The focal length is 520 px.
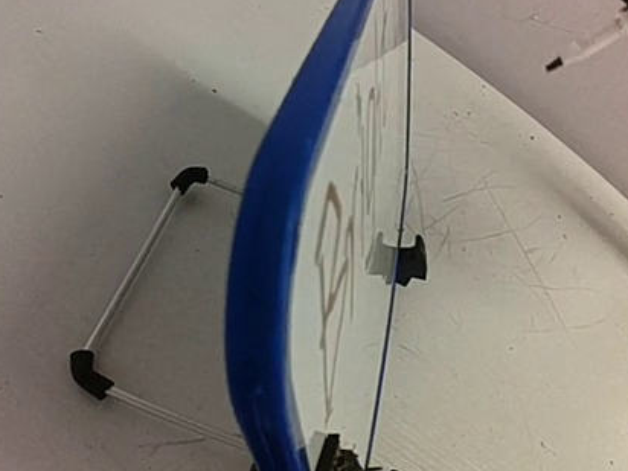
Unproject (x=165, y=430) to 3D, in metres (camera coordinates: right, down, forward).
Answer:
(-0.069, 0.092, 0.226)

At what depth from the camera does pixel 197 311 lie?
27.5 cm

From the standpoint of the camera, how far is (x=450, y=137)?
1.722 ft

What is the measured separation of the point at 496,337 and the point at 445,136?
0.239 meters

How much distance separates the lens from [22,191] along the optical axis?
270 millimetres

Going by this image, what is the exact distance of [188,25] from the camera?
45.6 cm

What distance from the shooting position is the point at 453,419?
300 millimetres

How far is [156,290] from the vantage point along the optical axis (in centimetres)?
27.3

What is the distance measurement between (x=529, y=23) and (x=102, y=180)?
599 millimetres

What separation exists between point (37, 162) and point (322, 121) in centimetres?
28.6

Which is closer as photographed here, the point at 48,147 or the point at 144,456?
the point at 144,456

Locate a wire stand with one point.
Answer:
(130, 278)

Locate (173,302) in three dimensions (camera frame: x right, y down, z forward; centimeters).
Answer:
(-7.6, 3.7, 27.2)

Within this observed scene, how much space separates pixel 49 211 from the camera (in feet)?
0.890

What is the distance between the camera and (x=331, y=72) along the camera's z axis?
6.7cm

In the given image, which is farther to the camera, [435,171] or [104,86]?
[435,171]

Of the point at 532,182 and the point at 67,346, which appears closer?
the point at 67,346

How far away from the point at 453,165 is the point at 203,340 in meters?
0.321
